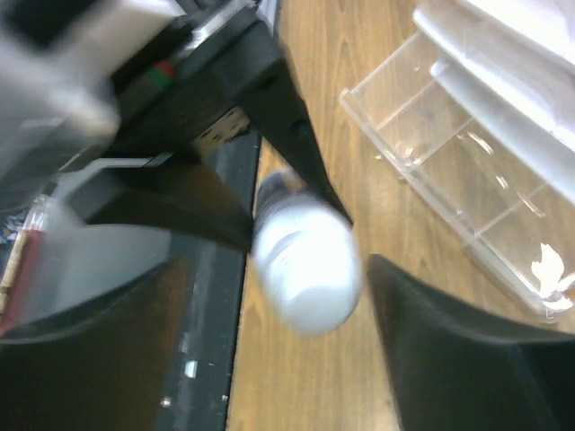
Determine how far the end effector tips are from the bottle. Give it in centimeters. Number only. 3.6
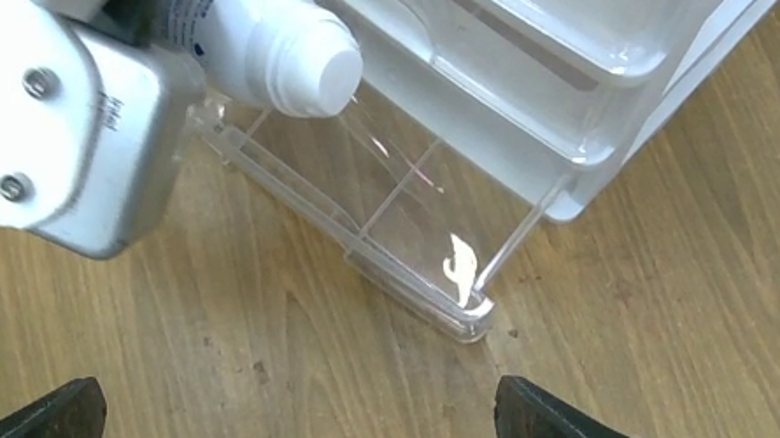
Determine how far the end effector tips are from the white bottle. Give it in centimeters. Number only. 11.0
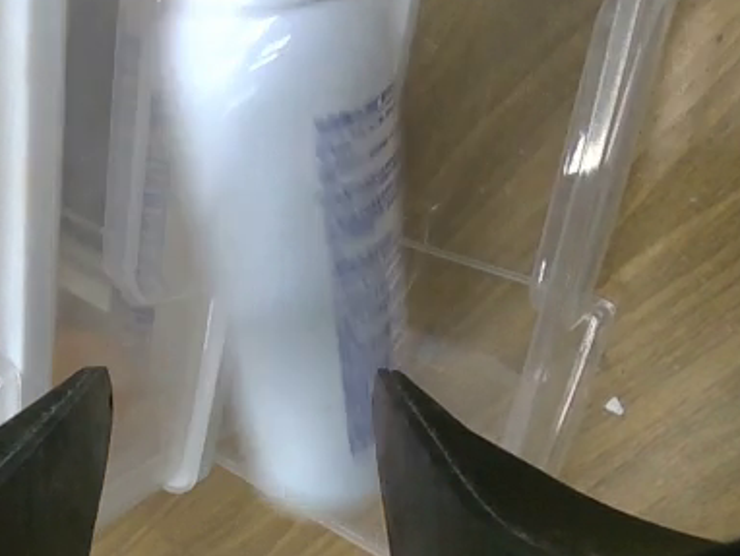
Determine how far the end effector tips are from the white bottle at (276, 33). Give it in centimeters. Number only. 7.9
